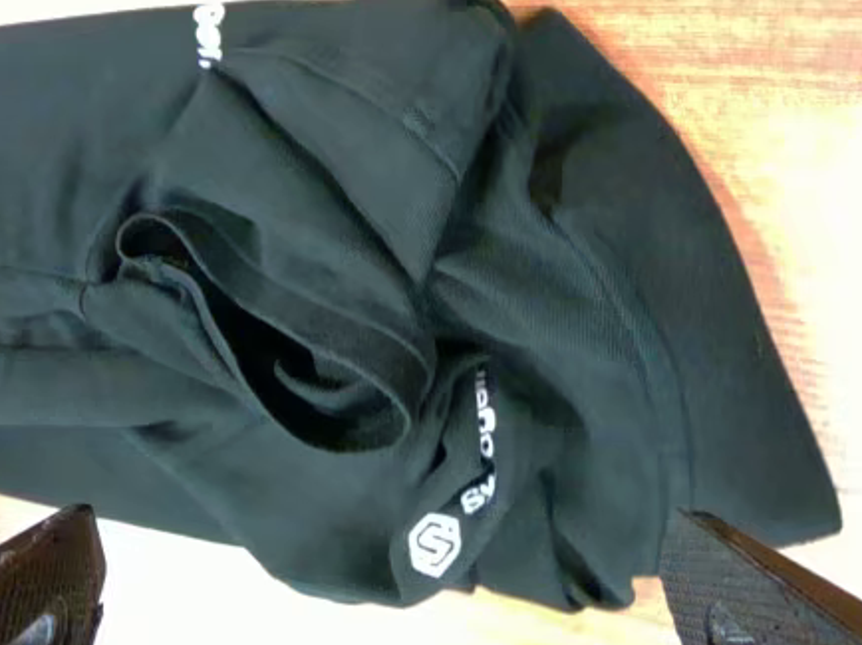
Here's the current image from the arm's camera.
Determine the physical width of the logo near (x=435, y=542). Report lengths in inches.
0.6 in.
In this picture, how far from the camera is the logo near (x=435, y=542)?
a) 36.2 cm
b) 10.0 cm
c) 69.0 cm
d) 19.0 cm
d
